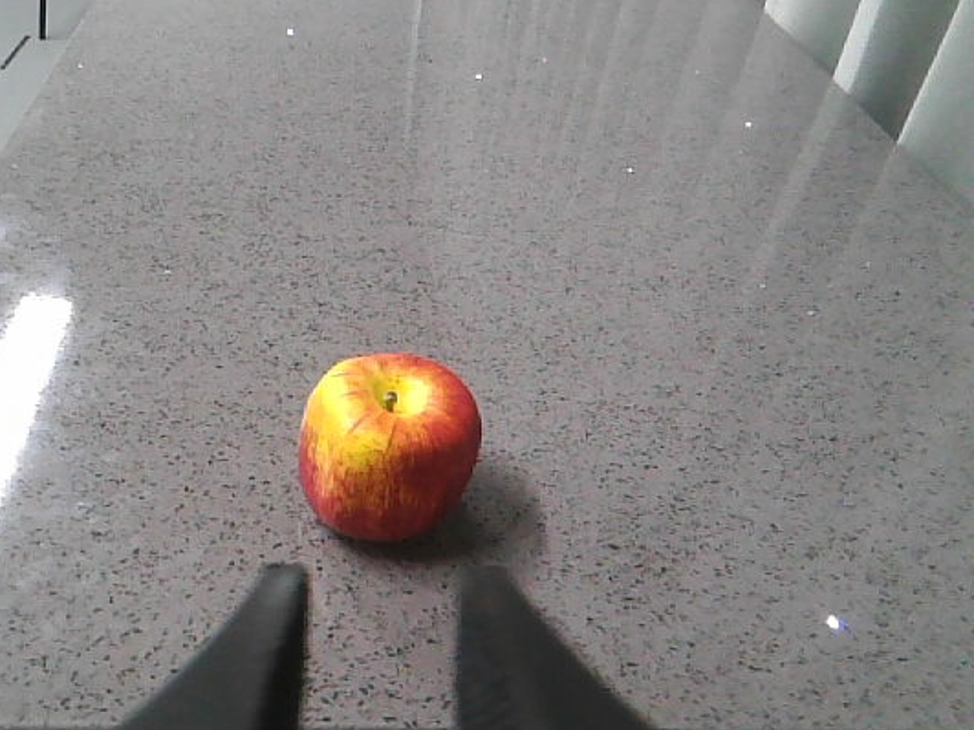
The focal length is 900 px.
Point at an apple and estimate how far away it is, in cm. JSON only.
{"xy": [390, 438], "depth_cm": 32.4}
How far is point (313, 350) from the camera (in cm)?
46.2
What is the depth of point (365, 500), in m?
0.33
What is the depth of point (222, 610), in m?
0.34
